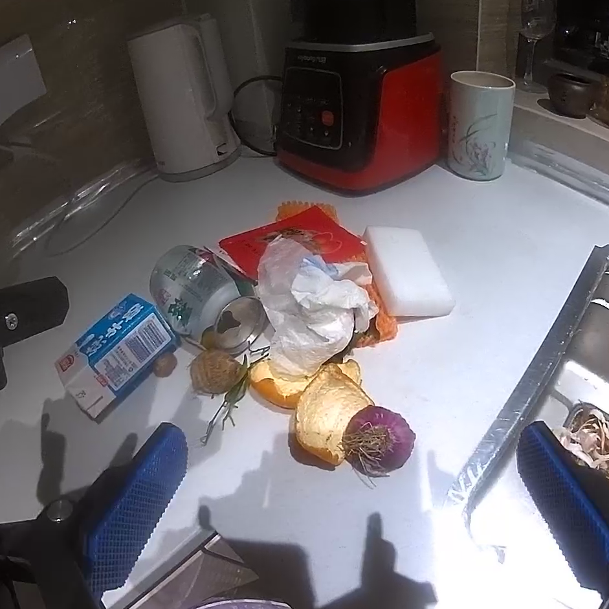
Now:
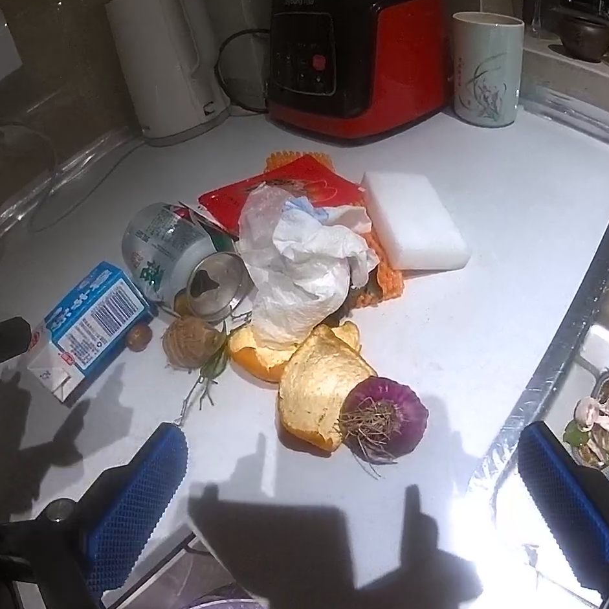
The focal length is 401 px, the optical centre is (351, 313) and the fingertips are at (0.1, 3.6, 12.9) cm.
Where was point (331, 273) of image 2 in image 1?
[338, 320]
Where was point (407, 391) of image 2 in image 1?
[398, 418]
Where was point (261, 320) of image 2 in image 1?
[277, 356]
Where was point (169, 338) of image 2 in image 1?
[196, 368]
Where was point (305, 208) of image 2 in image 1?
[319, 265]
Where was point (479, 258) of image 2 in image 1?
[461, 306]
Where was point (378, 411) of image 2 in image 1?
[375, 433]
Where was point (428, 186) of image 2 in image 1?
[421, 241]
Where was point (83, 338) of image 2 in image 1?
[117, 363]
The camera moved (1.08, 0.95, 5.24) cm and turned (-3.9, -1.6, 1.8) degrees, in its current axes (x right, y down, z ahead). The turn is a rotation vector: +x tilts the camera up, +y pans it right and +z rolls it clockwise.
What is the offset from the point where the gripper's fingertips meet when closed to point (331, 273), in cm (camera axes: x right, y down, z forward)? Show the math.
Same point in image 1: (338, 320)
Lens distortion: small
Without the rotation = (338, 320) rotated by (3.9, 1.6, -1.8) degrees = (349, 293)
Shift in y = 293 - 273 = 20 px
Pixels from centre = 293 - 313 = -20 px
Depth = (focal length * move down - pixels from centre * move ahead) / shift = (401 * 0.95 - (-20) * 5.24) / 20 = (380.95 - (-104.8)) / 20 = 485.75 / 20 = 24.3 cm
Right of the camera = (x - centre x) * depth / focal length = (331 - 351) * 24.3 / 401 = -1.2 cm
Down from the camera = (y - centre y) * depth / focal length = (273 - 313) * 24.3 / 401 = -2.4 cm
Offset = (right, down, depth) - fingertips = (-1.2, -2.4, 24.3) - (0.1, 3.6, 12.9) = (-1.3, -6.0, 11.4) cm
Between the fingers? no
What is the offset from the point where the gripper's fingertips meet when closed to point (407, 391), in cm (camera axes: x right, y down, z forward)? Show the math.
Same point in image 1: (398, 418)
Lens distortion: small
Without the rotation = (398, 418) rotated by (3.9, 1.6, -1.8) degrees = (411, 388)
Shift in x = 411 - 407 = 4 px, too small to triangulate
Depth by eye ~ 22.0 cm
Right of the camera ~ 3.2 cm
Down from the camera ~ 4.4 cm
Offset = (right, down, depth) - fingertips = (3.2, 4.4, 22.0) - (0.1, 3.6, 12.9) = (3.1, 0.8, 9.1) cm
Between the fingers? no
